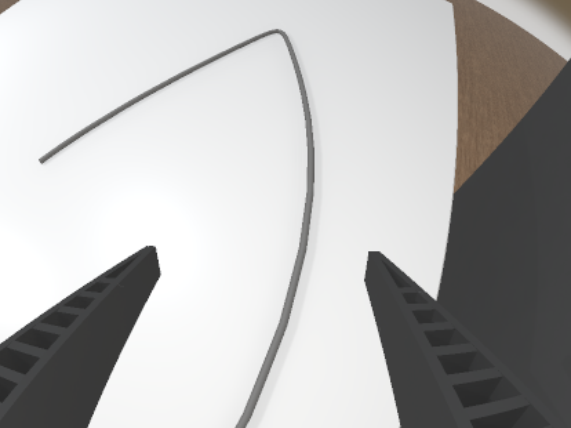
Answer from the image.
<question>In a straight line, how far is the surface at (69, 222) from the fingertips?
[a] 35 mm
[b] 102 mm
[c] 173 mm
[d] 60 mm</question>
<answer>c</answer>
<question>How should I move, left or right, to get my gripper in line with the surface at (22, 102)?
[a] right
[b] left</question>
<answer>b</answer>
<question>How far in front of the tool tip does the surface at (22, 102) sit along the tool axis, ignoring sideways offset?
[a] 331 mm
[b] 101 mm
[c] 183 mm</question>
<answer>c</answer>
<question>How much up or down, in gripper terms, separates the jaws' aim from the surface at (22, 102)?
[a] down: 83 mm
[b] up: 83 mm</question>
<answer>b</answer>
